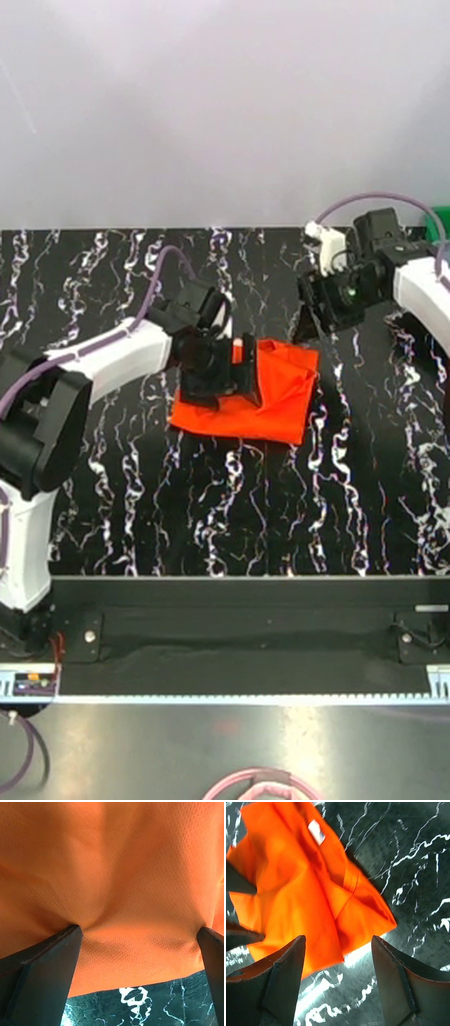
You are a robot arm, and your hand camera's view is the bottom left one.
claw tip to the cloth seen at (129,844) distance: 6 centimeters
